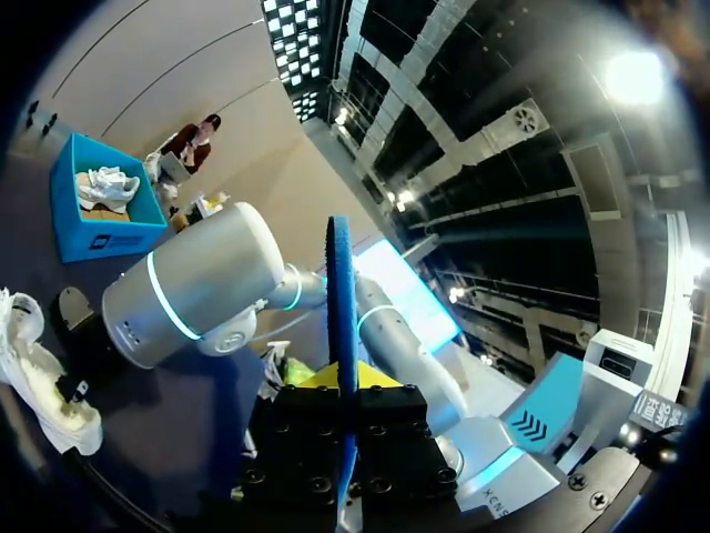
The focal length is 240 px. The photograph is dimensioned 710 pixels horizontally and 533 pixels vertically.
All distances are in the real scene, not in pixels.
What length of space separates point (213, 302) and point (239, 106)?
250.2 cm

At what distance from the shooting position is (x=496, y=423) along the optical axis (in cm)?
38.1

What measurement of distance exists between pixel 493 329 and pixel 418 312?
21.351 ft

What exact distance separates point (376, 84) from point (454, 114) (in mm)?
2310

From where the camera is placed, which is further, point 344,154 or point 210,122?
point 344,154

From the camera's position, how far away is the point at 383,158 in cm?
648.5

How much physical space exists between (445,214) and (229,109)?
5808mm

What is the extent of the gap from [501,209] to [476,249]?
1.631 m

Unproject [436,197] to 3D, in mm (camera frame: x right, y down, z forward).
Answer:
(2280, -2042, 5907)

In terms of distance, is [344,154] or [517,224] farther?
[344,154]

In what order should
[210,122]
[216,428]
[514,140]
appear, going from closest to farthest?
[216,428] → [210,122] → [514,140]

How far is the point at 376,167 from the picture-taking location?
705.9cm

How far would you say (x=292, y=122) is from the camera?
86.28 inches

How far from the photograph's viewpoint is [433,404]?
0.275m

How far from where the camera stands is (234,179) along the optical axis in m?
2.272

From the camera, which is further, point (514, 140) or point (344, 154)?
point (344, 154)

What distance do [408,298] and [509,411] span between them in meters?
1.408

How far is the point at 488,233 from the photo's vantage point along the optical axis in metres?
5.020

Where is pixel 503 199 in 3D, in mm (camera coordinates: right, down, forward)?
(3177, -1536, 4068)

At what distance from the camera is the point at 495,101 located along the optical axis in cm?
265.9

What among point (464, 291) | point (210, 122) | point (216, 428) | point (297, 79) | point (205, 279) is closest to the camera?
point (205, 279)

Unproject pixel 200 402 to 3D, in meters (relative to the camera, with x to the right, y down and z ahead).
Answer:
(-0.410, 0.350, 0.459)

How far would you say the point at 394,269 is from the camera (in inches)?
75.55
